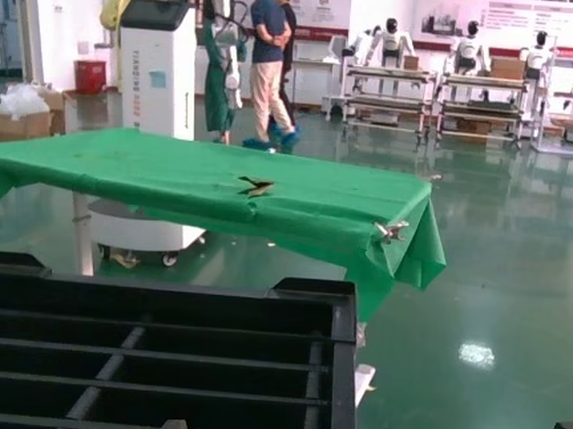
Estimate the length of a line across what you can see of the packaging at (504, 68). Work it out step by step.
Physical size ≈ 35.5 cm
Edge pixels: (491, 68), (524, 68)
Size in pixels = 524 − 491 = 33 px
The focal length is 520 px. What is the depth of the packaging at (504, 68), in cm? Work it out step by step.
Distance = focal length × physical size / size in pixels = 520 × 35.5 / 33 = 559.4 cm
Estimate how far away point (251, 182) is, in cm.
88.3
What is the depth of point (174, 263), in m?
2.45
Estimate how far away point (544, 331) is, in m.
2.24
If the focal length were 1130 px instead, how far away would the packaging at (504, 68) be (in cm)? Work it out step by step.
Distance = focal length × physical size / size in pixels = 1130 × 35.5 / 33 = 1215.6 cm
